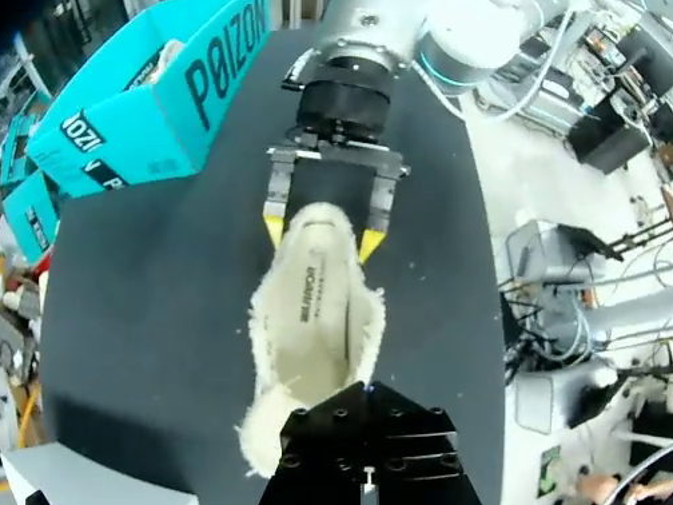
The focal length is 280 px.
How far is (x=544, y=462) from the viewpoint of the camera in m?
0.799

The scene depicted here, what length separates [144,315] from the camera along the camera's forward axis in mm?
261

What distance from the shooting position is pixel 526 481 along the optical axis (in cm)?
76.5

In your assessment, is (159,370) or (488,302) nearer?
(159,370)

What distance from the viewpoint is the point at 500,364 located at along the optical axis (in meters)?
0.273

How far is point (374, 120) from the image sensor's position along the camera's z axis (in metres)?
0.217

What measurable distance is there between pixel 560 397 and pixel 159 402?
41.90 inches

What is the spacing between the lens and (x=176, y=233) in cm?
29.7

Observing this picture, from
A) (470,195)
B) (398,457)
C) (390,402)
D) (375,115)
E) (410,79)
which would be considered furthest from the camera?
(410,79)

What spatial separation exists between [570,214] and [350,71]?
72.22 inches

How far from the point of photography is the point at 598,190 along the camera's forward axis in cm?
146.7

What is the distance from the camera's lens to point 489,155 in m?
1.368

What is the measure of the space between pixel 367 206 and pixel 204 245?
0.191 meters

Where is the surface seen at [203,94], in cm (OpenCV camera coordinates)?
(-17.2, -20.3, 28.9)

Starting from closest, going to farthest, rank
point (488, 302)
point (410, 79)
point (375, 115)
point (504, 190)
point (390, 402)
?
1. point (390, 402)
2. point (375, 115)
3. point (488, 302)
4. point (410, 79)
5. point (504, 190)

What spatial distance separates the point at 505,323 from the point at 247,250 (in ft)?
3.185

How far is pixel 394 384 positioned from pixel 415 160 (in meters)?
0.280

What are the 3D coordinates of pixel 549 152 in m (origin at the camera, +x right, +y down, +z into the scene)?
(1.454, -0.759, 1.482)

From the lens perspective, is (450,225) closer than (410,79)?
Yes

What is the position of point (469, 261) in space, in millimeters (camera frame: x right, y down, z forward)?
(159, 8, 314)

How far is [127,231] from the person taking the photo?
0.292m

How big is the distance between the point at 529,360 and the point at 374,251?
0.947 meters

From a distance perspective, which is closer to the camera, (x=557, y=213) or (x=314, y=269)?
(x=314, y=269)
